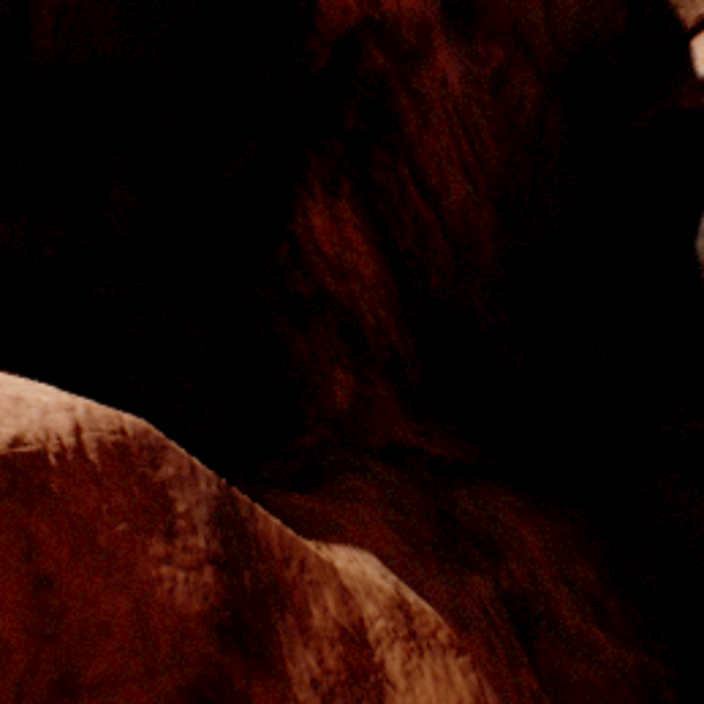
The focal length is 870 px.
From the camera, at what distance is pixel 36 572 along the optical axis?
8.48ft

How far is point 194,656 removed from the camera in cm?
282

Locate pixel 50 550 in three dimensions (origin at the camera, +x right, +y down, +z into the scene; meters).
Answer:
(-0.87, 0.59, 2.63)

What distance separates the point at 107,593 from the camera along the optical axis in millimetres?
2687

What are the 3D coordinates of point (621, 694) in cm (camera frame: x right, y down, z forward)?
(150, 190, 464)

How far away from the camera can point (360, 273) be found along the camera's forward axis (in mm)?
6226

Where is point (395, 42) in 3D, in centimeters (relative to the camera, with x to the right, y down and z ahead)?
(41, -259, 736)

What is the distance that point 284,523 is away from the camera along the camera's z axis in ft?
12.9

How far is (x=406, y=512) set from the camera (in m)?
4.64

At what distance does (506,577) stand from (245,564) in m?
1.94

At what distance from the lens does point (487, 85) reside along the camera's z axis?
8.81 metres

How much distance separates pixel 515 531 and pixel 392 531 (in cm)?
133

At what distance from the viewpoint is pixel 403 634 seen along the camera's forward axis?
3647 mm

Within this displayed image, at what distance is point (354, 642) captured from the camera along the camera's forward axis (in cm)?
342
